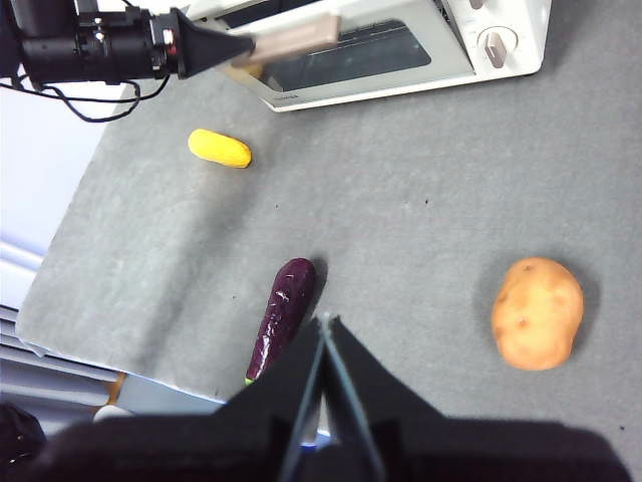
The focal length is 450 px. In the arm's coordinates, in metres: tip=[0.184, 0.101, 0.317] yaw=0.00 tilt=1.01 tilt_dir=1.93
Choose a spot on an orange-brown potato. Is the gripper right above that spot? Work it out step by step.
Orange-brown potato: pixel (539, 312)
Where the gripper would land: (511, 447)
Gap right in the picture: about 0.046 m
Gap up in the picture: about 0.085 m
Picture right, in the arm's axes = (cos(yaw), sin(yaw)) = (cos(0.00), sin(0.00)) = (1.000, 0.000)
Picture up, in the arm's axes = (-sin(yaw), cos(yaw)) = (0.000, 1.000)
Move = gap right * picture right + gap up * picture up = 0.046 * (1.000, 0.000) + 0.085 * (0.000, 1.000) = (0.046, 0.085) m
Goal = tip + move = (0.184, 0.101) + (0.046, 0.085) = (0.230, 0.186) m
Distance to move = sqrt(0.046^2 + 0.085^2) = 0.097 m
Lined up (within 0.02 m)? 0.097 >= 0.02, so no
